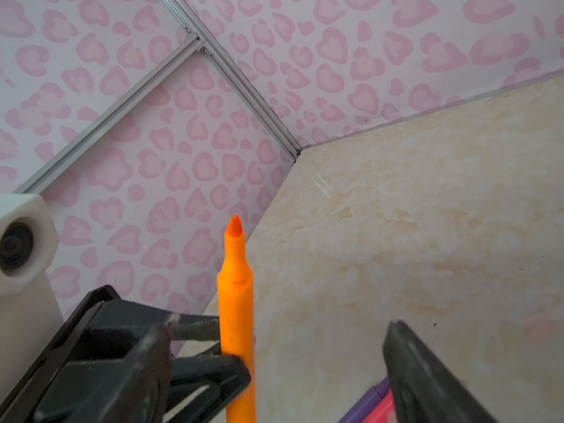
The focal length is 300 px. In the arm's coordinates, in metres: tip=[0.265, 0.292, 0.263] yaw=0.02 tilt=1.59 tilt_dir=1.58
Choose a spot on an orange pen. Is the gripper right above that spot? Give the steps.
Orange pen: at (235, 289)
Going straight down, the gripper lands: below the picture
Offset right in the picture ~ -0.014 m
Offset up in the picture ~ 0.023 m
Picture right, in the arm's axes = (cos(yaw), sin(yaw)) = (cos(0.02), sin(0.02)) = (1.000, 0.020)
Picture up, in the arm's axes = (-sin(yaw), cos(yaw)) = (-0.020, 1.000)
Move = offset right * picture right + offset up * picture up = -0.014 * (1.000, 0.020) + 0.023 * (-0.020, 1.000) = (-0.014, 0.023) m
Target = tip + move = (0.265, 0.292) + (-0.014, 0.023) = (0.251, 0.315) m
Distance to move = sqrt((-0.014)**2 + 0.023**2) = 0.027 m
Lined up (within 0.02 m)? 0.027 >= 0.02, so no
